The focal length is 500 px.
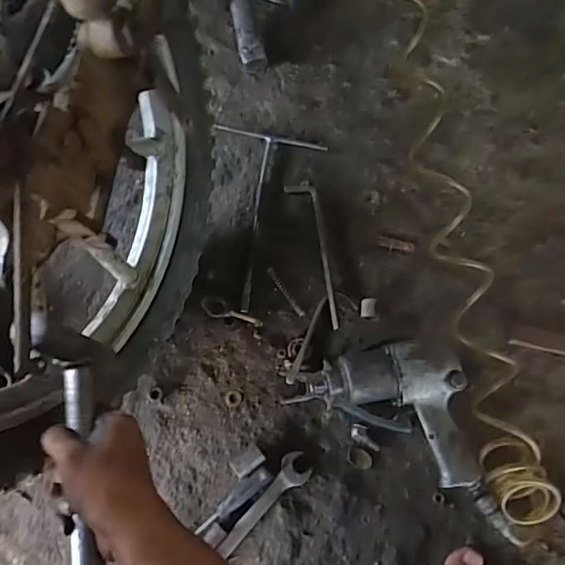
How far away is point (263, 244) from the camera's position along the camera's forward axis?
0.72m

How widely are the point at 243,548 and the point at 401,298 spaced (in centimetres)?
38.0

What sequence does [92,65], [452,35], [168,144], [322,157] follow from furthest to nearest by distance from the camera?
1. [452,35]
2. [322,157]
3. [168,144]
4. [92,65]

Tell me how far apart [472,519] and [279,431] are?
0.25 metres

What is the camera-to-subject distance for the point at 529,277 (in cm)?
72.0

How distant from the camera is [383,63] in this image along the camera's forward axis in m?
0.87

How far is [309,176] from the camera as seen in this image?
764 millimetres

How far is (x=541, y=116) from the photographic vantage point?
854mm

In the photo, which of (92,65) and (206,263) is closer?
(92,65)

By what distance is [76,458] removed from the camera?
389 mm

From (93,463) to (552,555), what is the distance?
54.2 cm

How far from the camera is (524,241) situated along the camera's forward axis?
2.446 ft

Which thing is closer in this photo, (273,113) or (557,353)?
(557,353)

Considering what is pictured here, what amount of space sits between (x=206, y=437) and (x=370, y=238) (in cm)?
36.3

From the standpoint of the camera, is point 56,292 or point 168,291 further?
point 56,292

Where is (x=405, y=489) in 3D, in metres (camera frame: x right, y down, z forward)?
(0.152, 0.257, 0.620)

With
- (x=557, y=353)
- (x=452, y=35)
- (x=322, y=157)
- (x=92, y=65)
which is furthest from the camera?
(x=452, y=35)

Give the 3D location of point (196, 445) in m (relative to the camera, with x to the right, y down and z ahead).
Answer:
(-0.109, 0.206, 0.629)

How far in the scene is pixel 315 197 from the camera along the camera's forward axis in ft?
2.46

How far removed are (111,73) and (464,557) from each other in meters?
0.61

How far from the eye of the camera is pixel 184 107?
0.59m

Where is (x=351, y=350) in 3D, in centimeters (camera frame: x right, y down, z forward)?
(9.2, 9.1, 66.6)

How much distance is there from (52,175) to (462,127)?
0.68m
